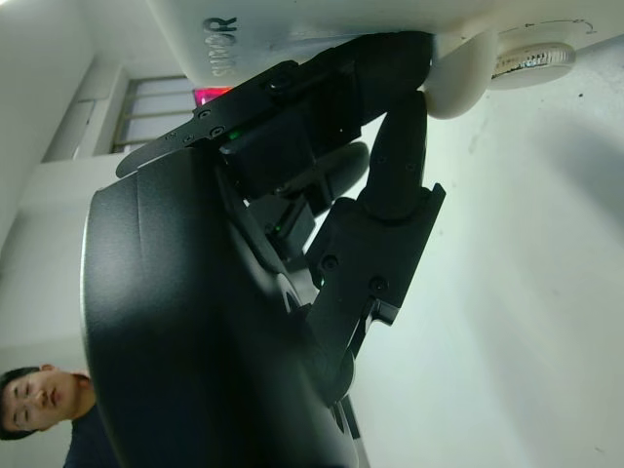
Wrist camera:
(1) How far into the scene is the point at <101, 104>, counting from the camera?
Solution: 277 centimeters.
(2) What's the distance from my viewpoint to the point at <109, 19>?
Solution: 280 centimeters.
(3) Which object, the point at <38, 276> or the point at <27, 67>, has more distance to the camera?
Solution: The point at <27, 67>.
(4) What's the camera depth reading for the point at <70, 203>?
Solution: 218 centimeters.
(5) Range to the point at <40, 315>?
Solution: 174 centimeters.
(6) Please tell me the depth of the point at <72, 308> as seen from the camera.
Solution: 176 centimeters.
